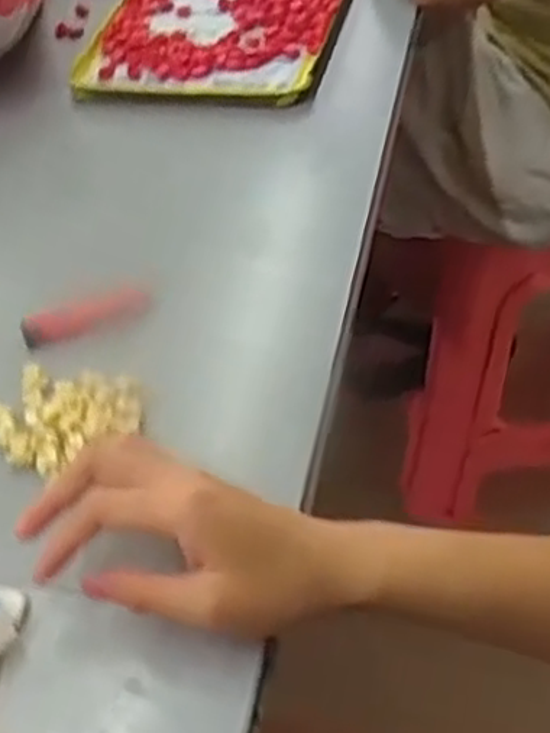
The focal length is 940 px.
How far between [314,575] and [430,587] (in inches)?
2.05

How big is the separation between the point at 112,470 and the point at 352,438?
869mm

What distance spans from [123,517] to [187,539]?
0.093 feet

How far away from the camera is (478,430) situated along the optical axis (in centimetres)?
123.7

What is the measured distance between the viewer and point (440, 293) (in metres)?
1.132

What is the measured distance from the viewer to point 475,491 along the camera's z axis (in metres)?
1.282

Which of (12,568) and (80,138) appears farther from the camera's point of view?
(80,138)

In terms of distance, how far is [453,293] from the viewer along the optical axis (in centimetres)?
112.4

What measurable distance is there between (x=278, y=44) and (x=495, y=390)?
0.582 meters

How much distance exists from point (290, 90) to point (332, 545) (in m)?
0.430

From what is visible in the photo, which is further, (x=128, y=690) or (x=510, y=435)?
(x=510, y=435)

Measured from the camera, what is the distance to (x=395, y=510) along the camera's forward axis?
1.292 m

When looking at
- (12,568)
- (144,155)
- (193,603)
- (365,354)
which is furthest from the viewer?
(365,354)

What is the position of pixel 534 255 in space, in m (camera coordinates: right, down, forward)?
(0.279, -0.118, 1.069)

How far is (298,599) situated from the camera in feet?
1.298

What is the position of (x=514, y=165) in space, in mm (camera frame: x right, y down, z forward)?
(234, -197, 978)

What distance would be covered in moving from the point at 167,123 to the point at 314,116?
0.117 meters

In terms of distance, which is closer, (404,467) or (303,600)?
(303,600)

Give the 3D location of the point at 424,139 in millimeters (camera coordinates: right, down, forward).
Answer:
(143, -219, 954)

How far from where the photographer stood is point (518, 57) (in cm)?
97.9

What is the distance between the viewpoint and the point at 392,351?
123.9 centimetres

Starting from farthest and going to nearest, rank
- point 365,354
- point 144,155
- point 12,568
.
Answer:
point 365,354, point 144,155, point 12,568

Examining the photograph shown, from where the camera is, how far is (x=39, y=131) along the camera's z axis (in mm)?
755
